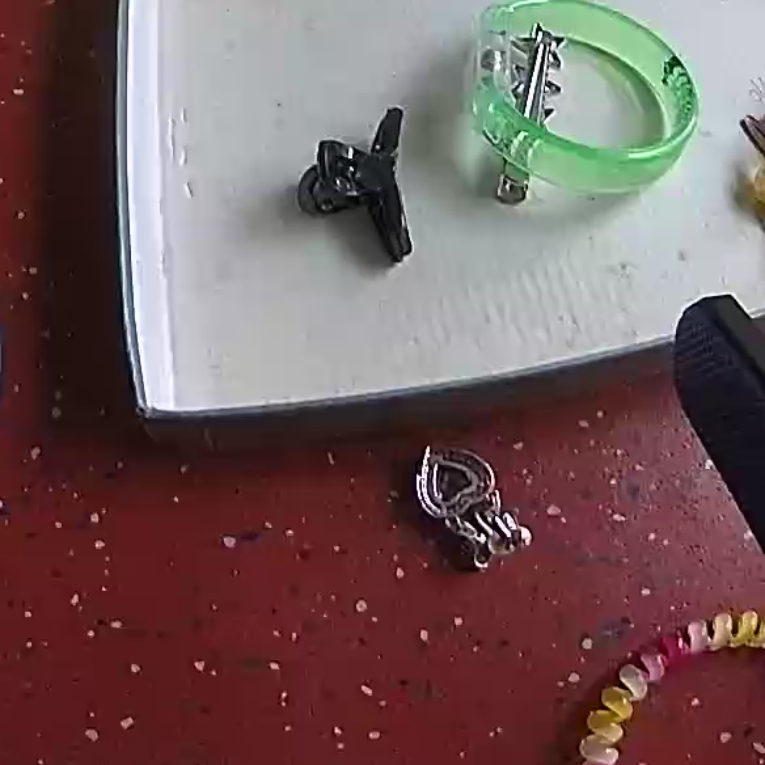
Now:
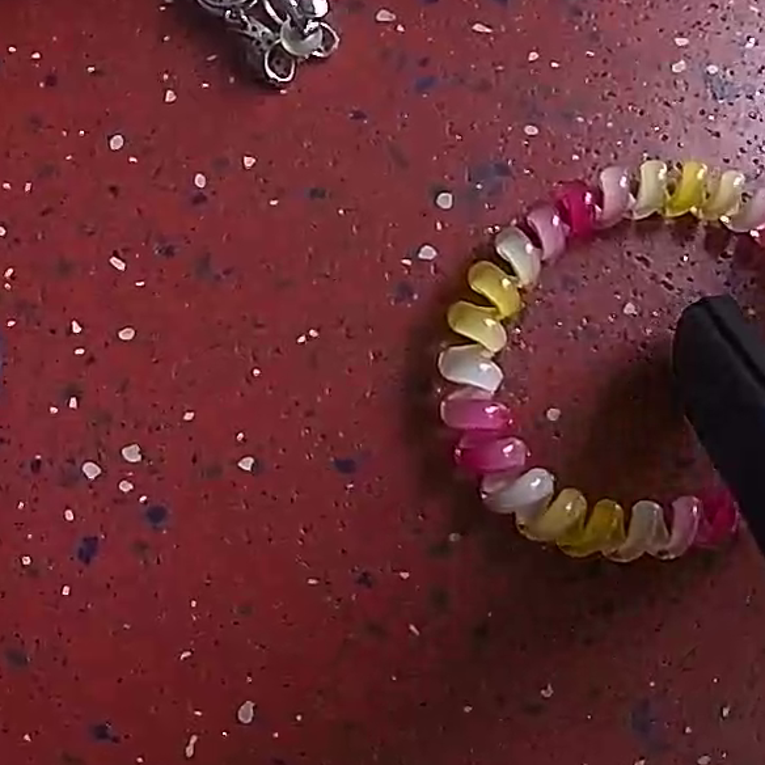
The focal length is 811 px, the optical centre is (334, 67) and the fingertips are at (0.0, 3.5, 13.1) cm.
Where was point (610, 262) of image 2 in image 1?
[695, 681]
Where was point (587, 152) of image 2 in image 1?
[681, 605]
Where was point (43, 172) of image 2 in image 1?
[305, 626]
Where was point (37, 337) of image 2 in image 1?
[308, 737]
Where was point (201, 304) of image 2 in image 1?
[426, 717]
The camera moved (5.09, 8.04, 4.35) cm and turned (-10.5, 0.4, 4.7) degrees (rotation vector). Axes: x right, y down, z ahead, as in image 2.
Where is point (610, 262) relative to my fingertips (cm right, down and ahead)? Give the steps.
Same point in image 1: (695, 681)
Lens distortion: too large to triangulate
Depth by eye ≈ 12.1 cm
Right of the camera ≈ 4.4 cm
Down from the camera ≈ 3.1 cm
Offset = (right, down, depth) − fingertips = (4.4, 3.1, 12.1) − (0.0, 3.5, 13.1) = (4.4, -0.4, -1.0) cm
Between the fingers? maybe
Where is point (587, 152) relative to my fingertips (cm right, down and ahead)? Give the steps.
Same point in image 1: (681, 605)
Lens distortion: too large to triangulate
Depth by eye ≈ 13.2 cm
Right of the camera ≈ 4.3 cm
Down from the camera ≈ 1.4 cm
Offset = (right, down, depth) − fingertips = (4.3, 1.4, 13.2) − (0.0, 3.5, 13.1) = (4.3, -2.1, 0.1) cm
Between the fingers? no
